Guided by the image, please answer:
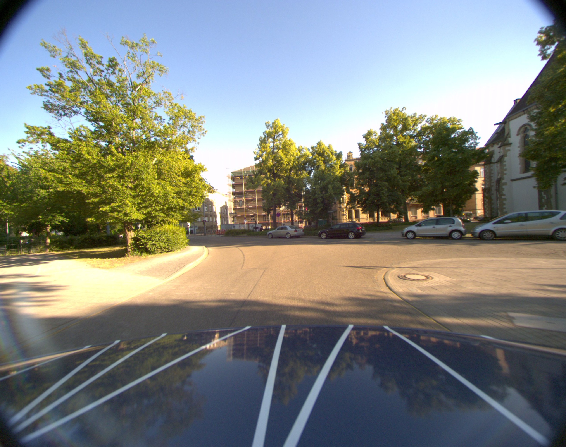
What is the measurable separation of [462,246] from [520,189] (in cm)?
2167

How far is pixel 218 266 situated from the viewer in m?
8.65

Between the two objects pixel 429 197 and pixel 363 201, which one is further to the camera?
pixel 363 201

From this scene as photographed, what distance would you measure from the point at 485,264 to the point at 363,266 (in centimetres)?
427

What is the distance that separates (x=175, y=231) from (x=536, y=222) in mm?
20583

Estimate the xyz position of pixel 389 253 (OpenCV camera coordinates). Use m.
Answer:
(5.05, 1.35, 9.52)

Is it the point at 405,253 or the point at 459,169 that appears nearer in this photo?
the point at 405,253

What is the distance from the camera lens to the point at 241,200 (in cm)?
5124

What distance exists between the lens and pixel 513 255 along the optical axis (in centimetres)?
804

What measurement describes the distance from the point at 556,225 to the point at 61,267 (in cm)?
2476

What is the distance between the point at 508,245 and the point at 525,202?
1976cm

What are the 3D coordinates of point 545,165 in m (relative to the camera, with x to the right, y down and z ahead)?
(18.64, -4.28, 14.18)

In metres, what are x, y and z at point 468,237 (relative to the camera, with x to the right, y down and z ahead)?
(12.88, 0.81, 13.89)

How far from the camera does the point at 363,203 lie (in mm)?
24472

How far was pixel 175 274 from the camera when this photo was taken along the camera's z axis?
735 centimetres

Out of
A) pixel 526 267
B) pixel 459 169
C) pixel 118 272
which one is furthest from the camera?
pixel 459 169

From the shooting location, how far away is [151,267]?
877 centimetres

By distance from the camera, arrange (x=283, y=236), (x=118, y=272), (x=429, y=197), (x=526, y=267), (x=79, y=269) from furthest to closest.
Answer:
(x=283, y=236)
(x=429, y=197)
(x=79, y=269)
(x=118, y=272)
(x=526, y=267)

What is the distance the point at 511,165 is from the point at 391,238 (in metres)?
20.4

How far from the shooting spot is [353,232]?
1638 cm

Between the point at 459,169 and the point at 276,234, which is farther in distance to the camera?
the point at 276,234

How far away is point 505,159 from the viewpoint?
76.7ft

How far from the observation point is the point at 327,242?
15.9 metres
